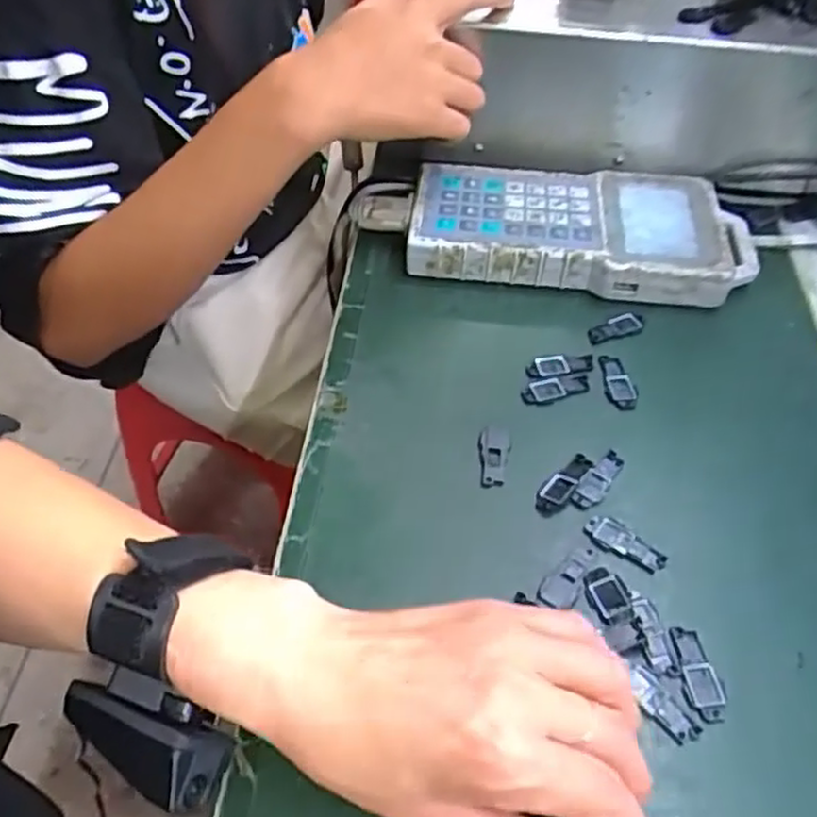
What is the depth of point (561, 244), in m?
0.486
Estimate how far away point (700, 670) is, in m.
0.318
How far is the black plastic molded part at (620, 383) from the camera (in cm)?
43.4
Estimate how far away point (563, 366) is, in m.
0.438
